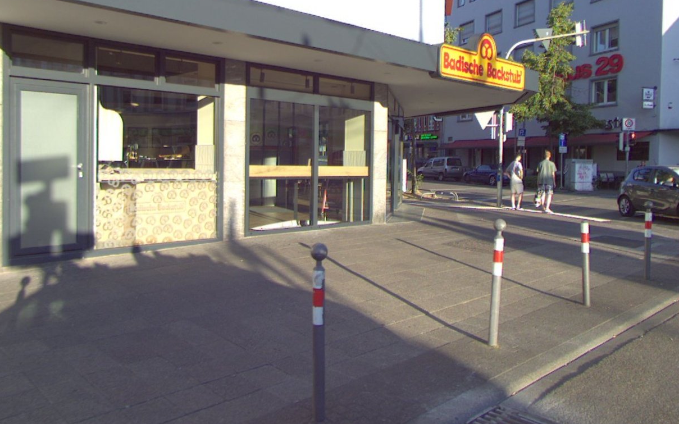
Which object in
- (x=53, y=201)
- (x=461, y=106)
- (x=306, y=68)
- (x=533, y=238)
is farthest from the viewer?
(x=461, y=106)

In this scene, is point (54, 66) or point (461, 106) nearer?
point (54, 66)

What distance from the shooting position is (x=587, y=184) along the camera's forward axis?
3139cm

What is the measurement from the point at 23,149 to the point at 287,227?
428cm

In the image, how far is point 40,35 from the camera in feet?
20.4

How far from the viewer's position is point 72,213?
670cm

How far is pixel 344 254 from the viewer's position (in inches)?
310

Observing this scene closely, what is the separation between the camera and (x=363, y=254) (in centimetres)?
795

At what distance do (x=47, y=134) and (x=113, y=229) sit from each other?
58.0 inches

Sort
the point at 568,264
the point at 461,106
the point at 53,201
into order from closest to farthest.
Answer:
the point at 53,201 < the point at 568,264 < the point at 461,106

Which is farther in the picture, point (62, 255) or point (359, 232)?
point (359, 232)

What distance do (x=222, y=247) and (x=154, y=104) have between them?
9747mm

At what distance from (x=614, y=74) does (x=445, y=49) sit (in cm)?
2879

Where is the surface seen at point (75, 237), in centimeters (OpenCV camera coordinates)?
(-334, 33, 677)

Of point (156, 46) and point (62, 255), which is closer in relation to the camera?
point (62, 255)

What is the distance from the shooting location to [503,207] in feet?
58.0

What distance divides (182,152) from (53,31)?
3944 mm

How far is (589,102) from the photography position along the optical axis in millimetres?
32661

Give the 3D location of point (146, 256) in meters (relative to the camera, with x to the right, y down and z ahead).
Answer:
(-2.47, 0.56, 6.95)

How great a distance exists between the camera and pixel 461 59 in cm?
962

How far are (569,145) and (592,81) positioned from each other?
13.1 ft

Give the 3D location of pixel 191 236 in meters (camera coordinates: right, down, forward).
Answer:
(-2.18, 0.35, 8.06)

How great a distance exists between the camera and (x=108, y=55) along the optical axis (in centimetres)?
905
